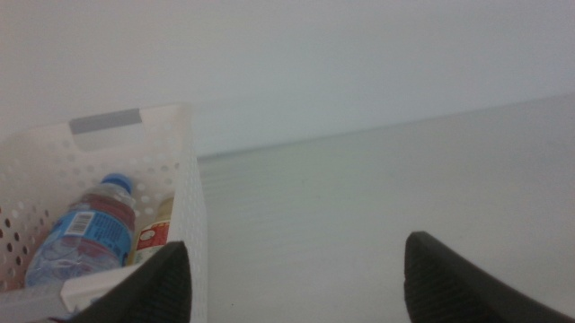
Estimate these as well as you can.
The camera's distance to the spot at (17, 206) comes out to 0.386 m.
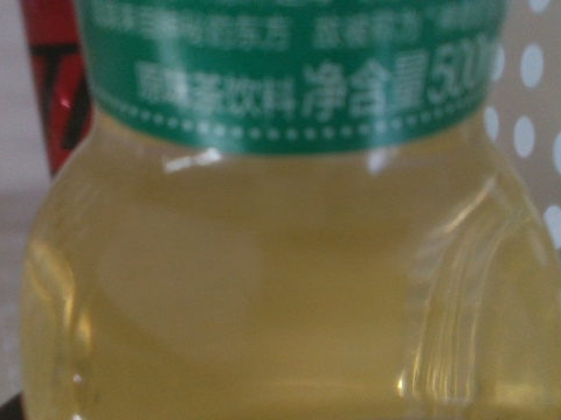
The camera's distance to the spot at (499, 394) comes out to 0.080 m.
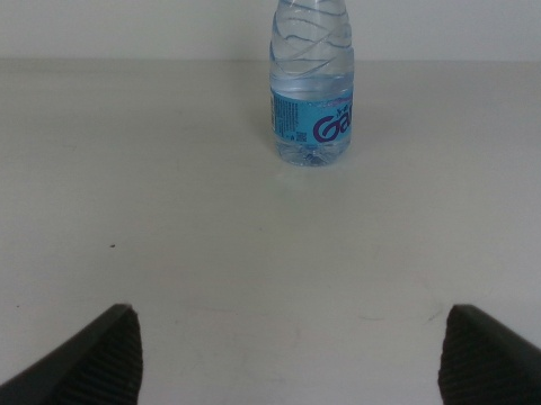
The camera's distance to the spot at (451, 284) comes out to 0.313 m.
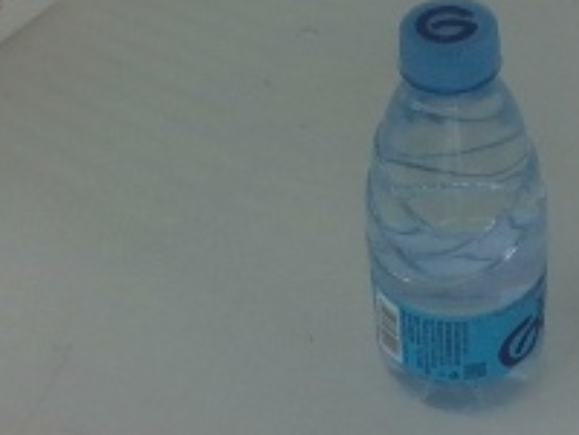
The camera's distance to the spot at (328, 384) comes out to 0.522 m.
